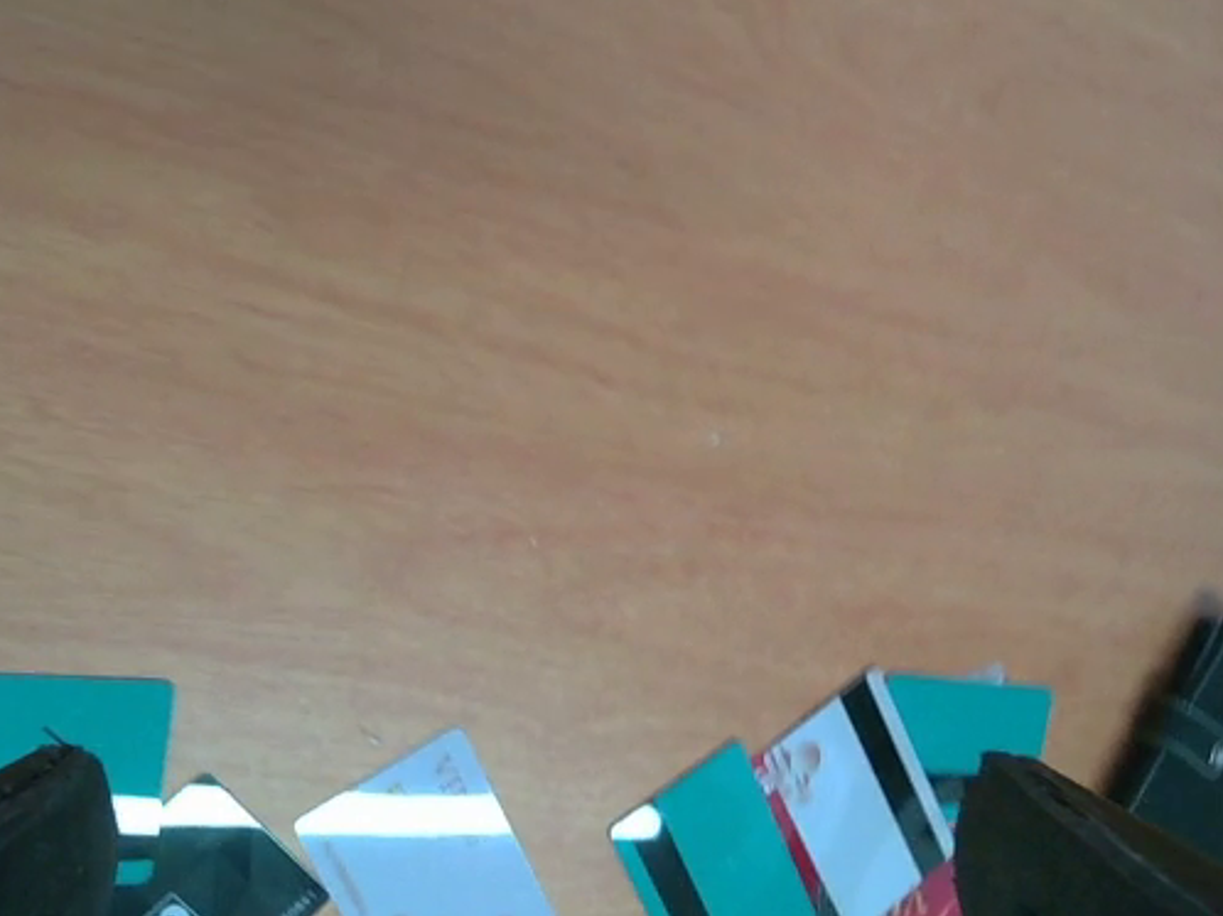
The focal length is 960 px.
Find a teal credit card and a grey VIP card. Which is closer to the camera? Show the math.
Teal credit card: at (708, 860), depth: about 31.7 cm
Grey VIP card: at (227, 897), depth: about 25.9 cm
Comparison: 25.9 < 31.7
Closer to the camera: grey VIP card
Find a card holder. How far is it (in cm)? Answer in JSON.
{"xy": [1214, 737], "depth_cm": 38.2}
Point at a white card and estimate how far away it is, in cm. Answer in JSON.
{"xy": [423, 868], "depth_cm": 28.0}
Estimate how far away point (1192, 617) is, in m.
0.400
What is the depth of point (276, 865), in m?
0.263
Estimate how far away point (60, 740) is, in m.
0.239
